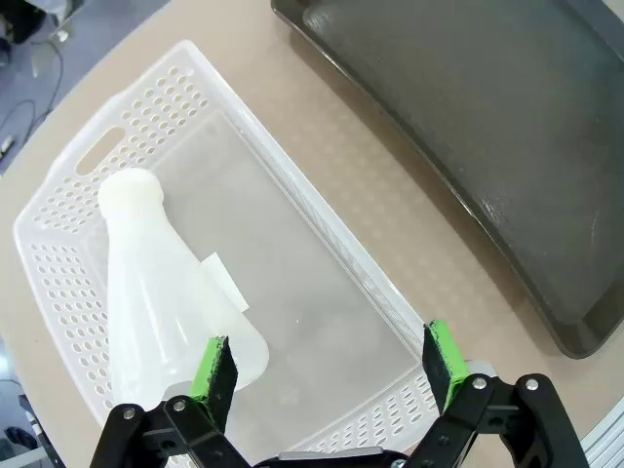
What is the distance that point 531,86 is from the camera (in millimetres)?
237

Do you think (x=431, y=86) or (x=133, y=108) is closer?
(x=133, y=108)

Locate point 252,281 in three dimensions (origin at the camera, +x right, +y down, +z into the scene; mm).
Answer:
(-44, 31, 255)

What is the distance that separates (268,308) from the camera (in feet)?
0.824

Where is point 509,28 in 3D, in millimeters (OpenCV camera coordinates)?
(178, -190, 245)

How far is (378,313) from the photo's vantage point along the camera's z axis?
0.239 meters

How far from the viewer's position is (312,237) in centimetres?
25.2

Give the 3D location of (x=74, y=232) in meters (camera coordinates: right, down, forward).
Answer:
(-0.217, -0.005, 0.273)

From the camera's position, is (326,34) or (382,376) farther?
(326,34)

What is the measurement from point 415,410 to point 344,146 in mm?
187

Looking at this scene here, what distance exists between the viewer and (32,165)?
31.4 cm

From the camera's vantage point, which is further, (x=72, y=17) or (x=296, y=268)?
(x=72, y=17)

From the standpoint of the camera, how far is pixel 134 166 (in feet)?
0.879

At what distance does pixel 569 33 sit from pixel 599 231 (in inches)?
7.72

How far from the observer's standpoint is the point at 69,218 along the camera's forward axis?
0.845 ft

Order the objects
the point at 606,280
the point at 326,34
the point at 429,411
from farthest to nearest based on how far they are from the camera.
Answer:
the point at 326,34 > the point at 606,280 > the point at 429,411

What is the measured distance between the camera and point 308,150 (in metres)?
0.262

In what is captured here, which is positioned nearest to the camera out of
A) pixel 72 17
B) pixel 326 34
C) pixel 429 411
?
pixel 429 411

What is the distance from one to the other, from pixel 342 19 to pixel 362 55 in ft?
0.144

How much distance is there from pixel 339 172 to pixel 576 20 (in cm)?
30.2

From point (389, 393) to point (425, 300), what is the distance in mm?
70

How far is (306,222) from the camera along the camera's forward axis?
25.4 cm

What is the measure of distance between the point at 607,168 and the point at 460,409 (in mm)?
273
